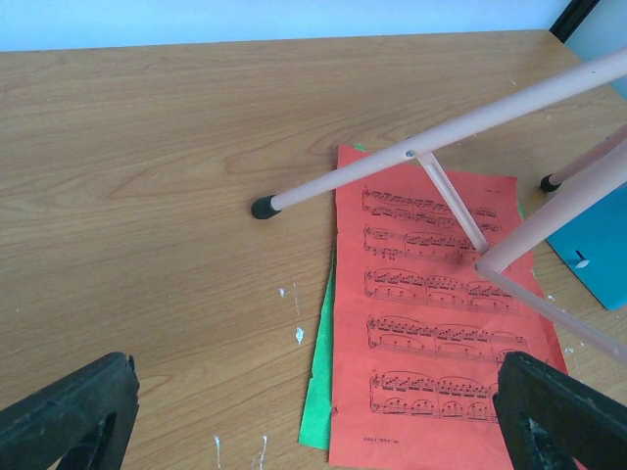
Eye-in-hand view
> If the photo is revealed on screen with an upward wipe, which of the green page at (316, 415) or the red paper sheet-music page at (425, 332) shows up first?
The green page.
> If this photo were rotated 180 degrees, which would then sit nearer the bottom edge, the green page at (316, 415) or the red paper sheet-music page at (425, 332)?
The red paper sheet-music page.
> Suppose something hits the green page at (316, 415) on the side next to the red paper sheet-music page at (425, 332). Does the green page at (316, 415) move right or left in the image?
Left.
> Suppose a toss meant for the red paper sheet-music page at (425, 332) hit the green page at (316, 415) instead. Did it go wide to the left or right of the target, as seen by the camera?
Left.
